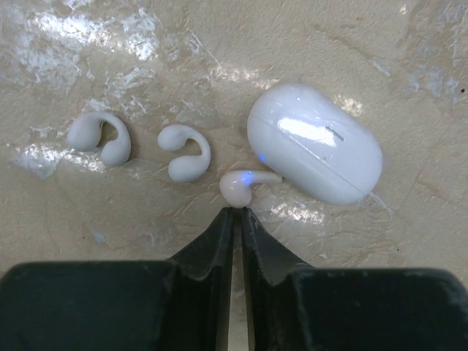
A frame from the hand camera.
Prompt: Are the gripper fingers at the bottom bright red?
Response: No, the gripper fingers are black.

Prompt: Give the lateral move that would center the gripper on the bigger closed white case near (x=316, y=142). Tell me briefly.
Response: Approximately 1.3 inches right.

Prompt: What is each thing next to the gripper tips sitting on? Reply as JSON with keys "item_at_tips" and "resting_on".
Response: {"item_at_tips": "small white curved piece with a blue glow", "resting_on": "shiny beige surface"}

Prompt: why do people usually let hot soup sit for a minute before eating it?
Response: So it cools down enough not to burn their mouth.

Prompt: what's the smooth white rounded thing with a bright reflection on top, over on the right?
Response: It looks like a closed case, probably for the clip-style earbuds.

